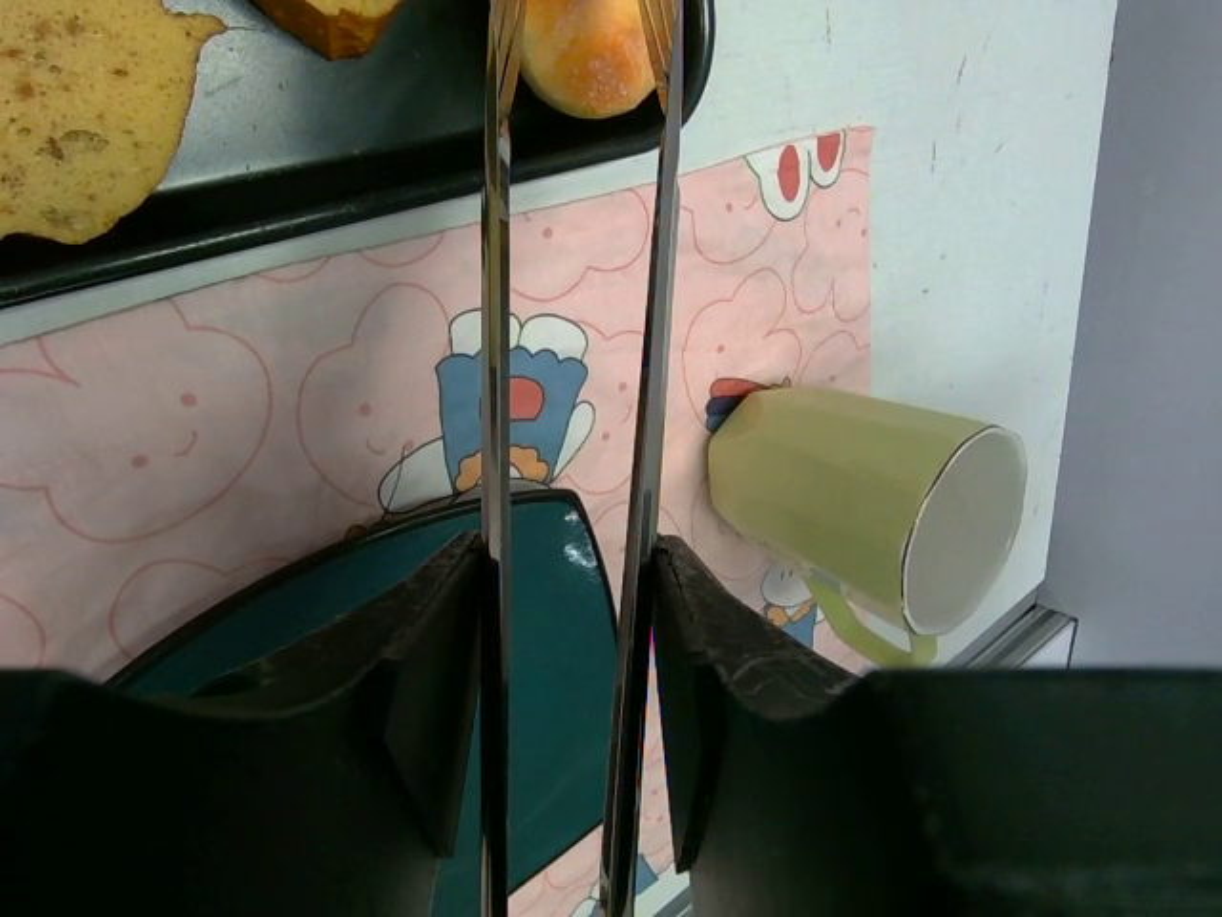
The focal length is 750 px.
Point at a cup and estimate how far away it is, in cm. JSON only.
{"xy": [888, 501], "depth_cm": 25.9}
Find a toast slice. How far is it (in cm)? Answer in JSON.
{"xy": [96, 71], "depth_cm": 16.0}
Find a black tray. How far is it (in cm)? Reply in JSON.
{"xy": [302, 144], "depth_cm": 20.9}
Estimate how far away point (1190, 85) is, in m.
0.47
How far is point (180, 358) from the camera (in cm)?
20.6
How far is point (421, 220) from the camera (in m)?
0.23
